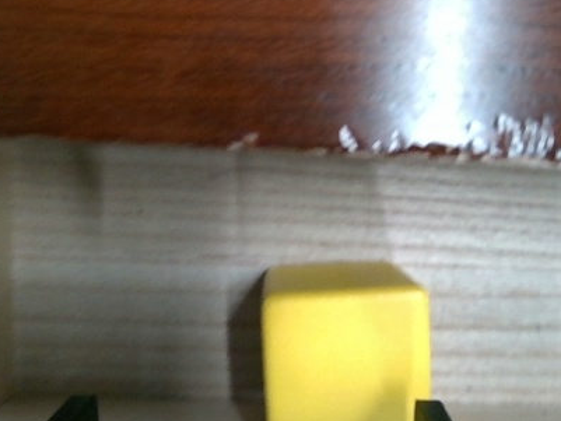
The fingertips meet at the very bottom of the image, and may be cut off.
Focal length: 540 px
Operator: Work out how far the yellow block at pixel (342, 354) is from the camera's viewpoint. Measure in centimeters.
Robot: 16.6
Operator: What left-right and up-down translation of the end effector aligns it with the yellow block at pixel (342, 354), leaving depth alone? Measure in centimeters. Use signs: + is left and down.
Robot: (-2.4, -1.7)
